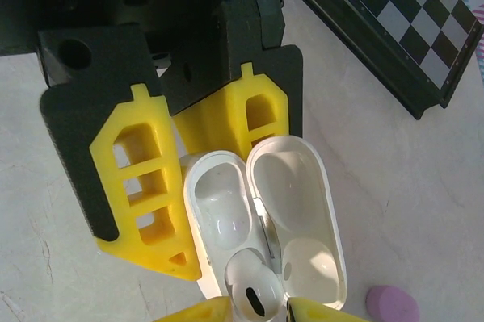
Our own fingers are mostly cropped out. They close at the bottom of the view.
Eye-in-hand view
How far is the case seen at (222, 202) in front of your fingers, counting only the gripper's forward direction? 0.7 inches
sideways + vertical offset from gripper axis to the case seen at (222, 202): Left: 0.4 inches / up: 1.1 inches
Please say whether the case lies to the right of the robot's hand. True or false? False
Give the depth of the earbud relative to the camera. 3.7 inches
